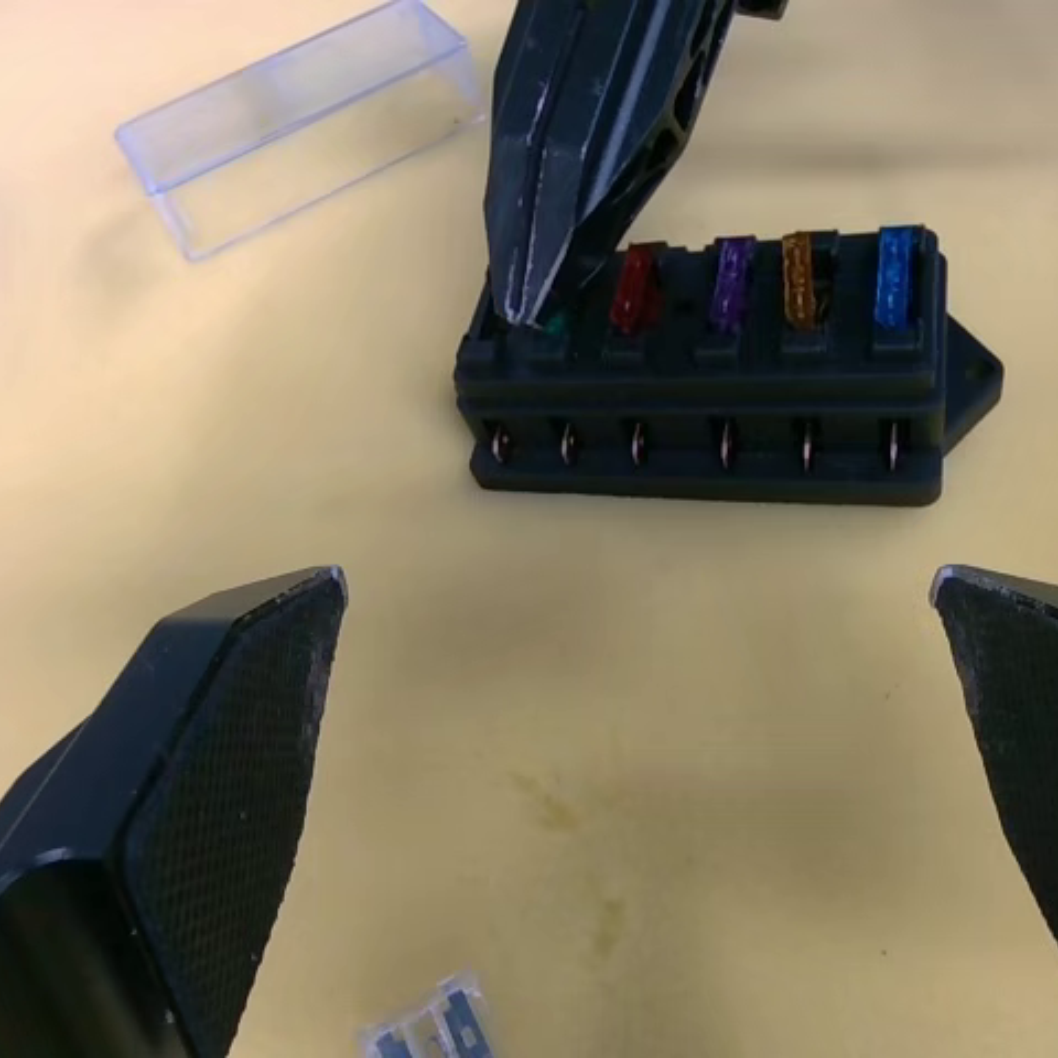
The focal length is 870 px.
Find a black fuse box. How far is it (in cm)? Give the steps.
Pixel: (684, 402)
Edge pixels: (457, 366), (1001, 366)
Size in the image = 1001 − 457 = 544 px
Physical size ≈ 10.5 cm
Depth = focal length × physical size / size in the image = 870 × 10.5 / 544 = 16.8 cm
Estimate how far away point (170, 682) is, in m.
0.067
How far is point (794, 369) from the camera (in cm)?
14.7
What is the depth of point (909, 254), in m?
0.150
